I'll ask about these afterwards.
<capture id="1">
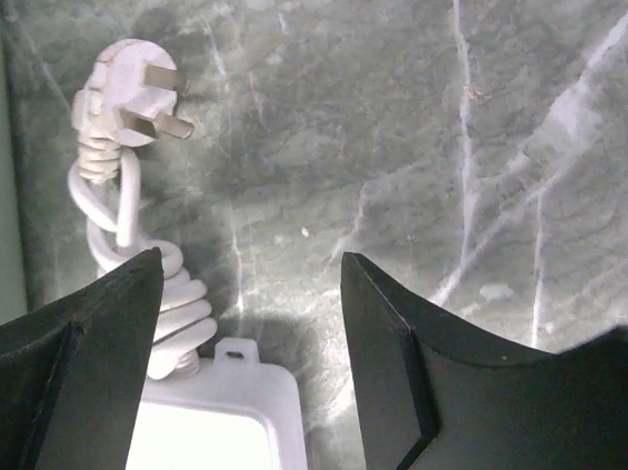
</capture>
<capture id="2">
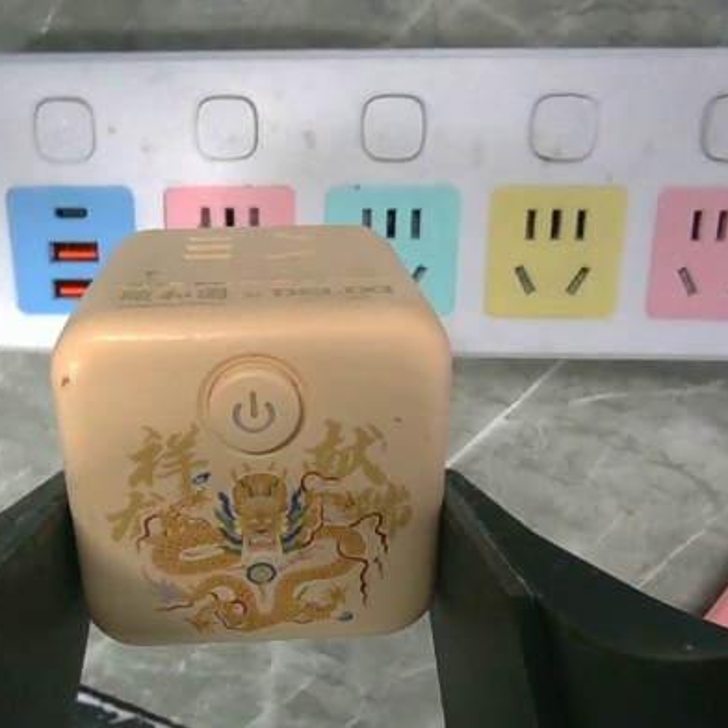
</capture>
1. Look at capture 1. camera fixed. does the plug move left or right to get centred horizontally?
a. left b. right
b
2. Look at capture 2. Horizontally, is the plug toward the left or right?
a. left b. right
a
